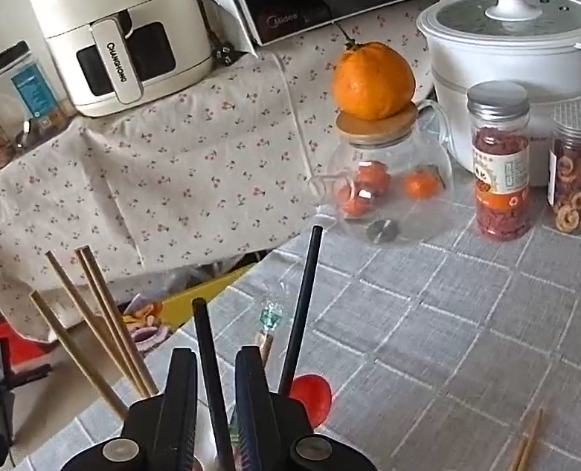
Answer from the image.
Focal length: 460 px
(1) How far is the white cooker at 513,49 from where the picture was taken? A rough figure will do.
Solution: I'd estimate 14 in.
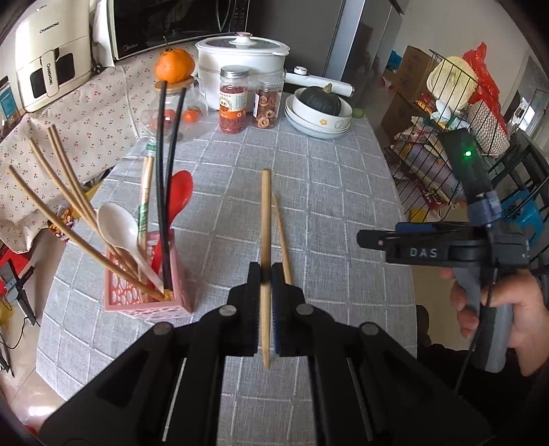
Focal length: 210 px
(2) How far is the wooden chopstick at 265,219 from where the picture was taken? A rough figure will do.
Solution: I'd estimate 5 in.
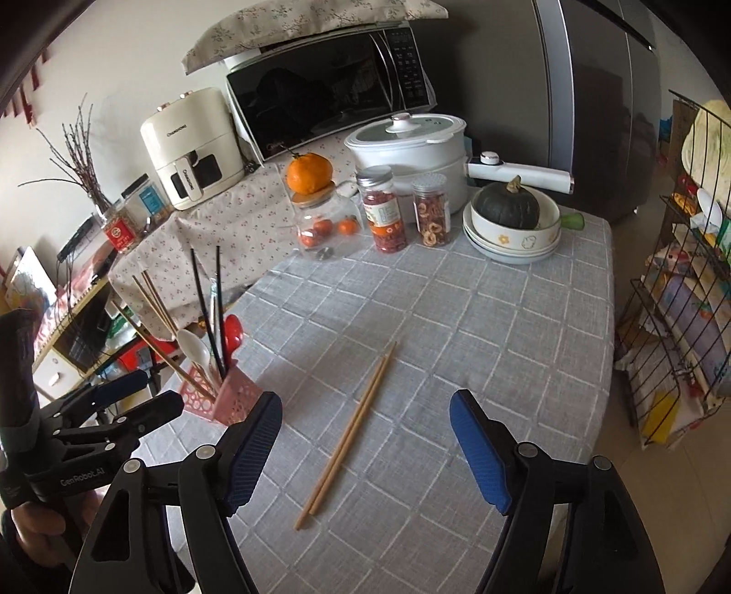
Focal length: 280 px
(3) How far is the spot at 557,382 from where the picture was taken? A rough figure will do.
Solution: I'd estimate 11 in.
